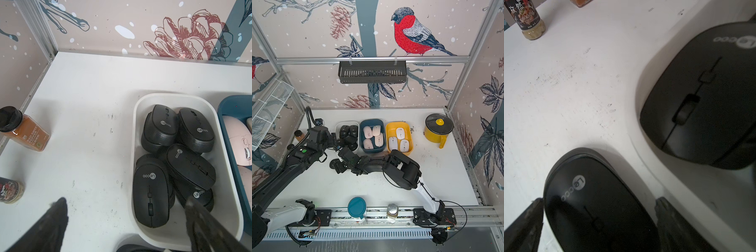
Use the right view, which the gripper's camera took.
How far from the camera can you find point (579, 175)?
0.095m

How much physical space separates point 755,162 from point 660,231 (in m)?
0.085

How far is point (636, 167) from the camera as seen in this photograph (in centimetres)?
12.8

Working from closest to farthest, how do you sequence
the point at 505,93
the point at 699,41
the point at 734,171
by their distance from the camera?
the point at 699,41 → the point at 734,171 → the point at 505,93

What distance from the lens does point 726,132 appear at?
0.081m

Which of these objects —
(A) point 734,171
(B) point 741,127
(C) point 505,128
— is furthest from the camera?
(C) point 505,128

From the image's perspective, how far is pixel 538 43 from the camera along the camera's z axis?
20.3 centimetres

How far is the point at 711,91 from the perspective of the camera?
0.283 ft

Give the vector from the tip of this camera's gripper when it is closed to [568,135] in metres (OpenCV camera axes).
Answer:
(-0.045, -0.040, 0.047)

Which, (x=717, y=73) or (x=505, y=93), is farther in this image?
(x=505, y=93)

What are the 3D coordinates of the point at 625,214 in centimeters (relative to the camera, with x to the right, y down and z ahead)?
(-0.4, 5.3, 9.3)

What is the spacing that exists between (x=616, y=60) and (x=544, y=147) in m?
0.130

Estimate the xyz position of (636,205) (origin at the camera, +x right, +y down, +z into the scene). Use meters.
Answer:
(0.003, 0.049, 0.098)

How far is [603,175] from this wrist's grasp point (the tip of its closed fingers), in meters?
0.018

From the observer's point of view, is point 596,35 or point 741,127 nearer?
point 741,127

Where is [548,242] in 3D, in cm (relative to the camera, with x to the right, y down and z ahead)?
(-6.7, 8.9, 10.5)

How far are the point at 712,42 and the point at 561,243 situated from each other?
15.2 centimetres

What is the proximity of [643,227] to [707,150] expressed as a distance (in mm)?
58

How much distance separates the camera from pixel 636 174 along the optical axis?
125mm

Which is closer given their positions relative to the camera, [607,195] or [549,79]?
[607,195]

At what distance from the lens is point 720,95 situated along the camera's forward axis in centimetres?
8.4

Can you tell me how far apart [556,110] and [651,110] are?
0.115 m

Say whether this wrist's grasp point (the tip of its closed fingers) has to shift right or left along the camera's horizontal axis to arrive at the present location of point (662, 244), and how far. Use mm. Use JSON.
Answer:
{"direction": "right", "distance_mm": 39}

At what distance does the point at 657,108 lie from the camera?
0.096 metres

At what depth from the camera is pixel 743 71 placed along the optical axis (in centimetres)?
8.5

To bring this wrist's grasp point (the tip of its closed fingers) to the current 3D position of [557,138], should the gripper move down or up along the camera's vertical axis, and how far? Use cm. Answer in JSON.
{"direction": "up", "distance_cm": 3.7}

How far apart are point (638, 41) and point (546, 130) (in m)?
0.155
